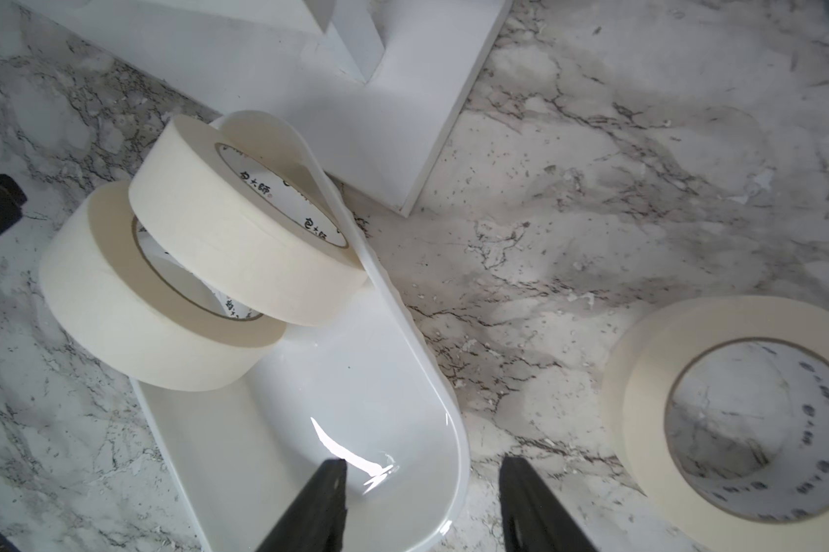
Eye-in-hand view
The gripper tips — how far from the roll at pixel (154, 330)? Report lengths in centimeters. The roll at pixel (154, 330) lies roughly 12.3 centimeters from the fingertips.
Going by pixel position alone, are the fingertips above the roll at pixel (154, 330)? No.
